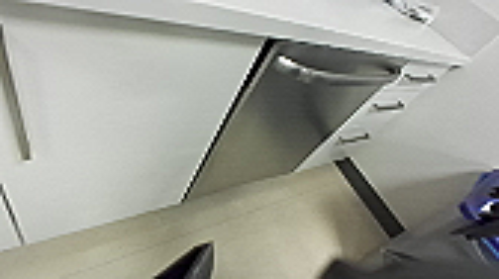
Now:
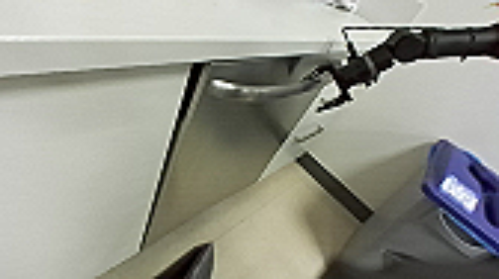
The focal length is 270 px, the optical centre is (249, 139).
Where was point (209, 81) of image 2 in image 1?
[276, 56]
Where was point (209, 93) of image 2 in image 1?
[274, 66]
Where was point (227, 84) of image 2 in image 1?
[290, 62]
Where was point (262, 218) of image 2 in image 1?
[291, 207]
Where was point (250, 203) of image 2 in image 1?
[283, 191]
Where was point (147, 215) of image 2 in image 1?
[196, 168]
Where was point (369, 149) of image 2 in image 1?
[414, 166]
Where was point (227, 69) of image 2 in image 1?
[293, 49]
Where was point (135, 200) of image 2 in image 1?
[190, 151]
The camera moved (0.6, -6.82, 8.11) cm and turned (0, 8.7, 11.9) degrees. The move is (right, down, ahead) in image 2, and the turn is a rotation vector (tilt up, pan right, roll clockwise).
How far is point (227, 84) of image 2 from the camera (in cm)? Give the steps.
Match in image 1: (290, 62)
Lens distortion: small
Corrected for the turn = (290, 62) rotated by (0, -8.7, -11.9) degrees = (232, 60)
Disparity in y = 60 - 84 = -24 px
Pixels from centre = 60 - 139 = -79 px
Depth = (focal length * move down - pixels from centre * move ahead) / disparity = (270 * (-6.82) - (-79) * 8.11) / (-24) = (-1841.4 - (-640.69)) / (-24) = -1200.71 / (-24) = 50.0 cm
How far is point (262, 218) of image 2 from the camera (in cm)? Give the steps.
Match in image 1: (291, 207)
Lens distortion: small
Corrected for the turn = (291, 207) rotated by (0, -8.7, -11.9) degrees = (263, 200)
Disparity in y = 200 - 218 = -18 px
Pixels from centre = 200 - 139 = 61 px
Depth = (focal length * move down - pixels from centre * move ahead) / disparity = (270 * (-6.82) - 61 * 8.11) / (-18) = (-1841.4 - 494.71) / (-18) = -2336.11 / (-18) = 129.8 cm
